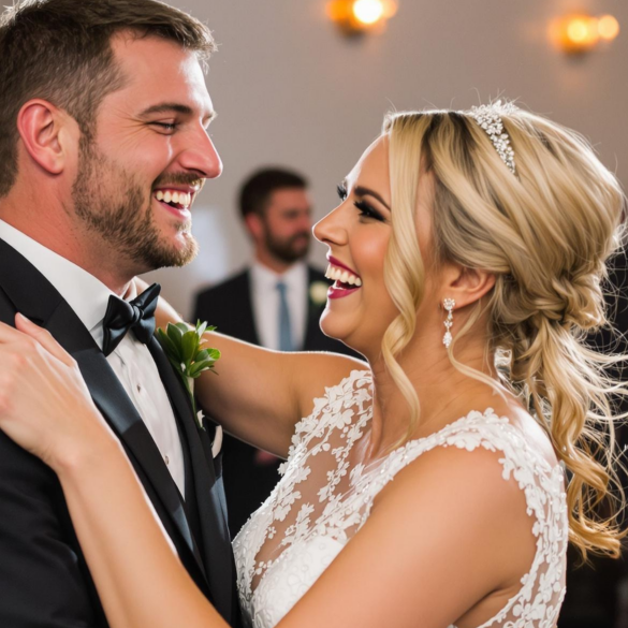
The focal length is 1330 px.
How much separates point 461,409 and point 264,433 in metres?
0.57

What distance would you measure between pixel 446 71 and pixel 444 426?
5.19 m

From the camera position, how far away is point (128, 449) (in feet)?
5.37

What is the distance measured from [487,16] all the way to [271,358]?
491 centimetres

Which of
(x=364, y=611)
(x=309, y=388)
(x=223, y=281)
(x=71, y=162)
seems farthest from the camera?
(x=223, y=281)

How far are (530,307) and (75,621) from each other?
819mm

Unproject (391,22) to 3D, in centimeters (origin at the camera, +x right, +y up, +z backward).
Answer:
(37, 142, -657)

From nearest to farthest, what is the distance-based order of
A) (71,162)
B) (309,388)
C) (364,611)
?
(364,611)
(71,162)
(309,388)

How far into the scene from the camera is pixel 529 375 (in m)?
1.97

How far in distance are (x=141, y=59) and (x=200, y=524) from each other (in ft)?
2.08

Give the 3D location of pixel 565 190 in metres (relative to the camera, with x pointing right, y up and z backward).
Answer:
(0.35, 0.17, -1.87)

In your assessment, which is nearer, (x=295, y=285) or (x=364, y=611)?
(x=364, y=611)

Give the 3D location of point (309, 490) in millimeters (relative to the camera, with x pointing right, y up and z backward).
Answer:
(-7, -270, -2030)

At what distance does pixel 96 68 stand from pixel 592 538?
40.3 inches

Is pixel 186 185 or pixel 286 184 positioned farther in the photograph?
pixel 286 184

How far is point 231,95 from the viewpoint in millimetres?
5989

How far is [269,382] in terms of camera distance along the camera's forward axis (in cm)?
229

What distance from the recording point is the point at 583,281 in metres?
1.95

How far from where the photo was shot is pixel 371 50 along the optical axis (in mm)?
6499

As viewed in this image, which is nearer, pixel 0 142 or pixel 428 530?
pixel 428 530

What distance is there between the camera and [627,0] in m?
7.44

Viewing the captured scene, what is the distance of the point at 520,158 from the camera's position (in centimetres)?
186

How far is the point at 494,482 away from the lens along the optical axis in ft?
5.32
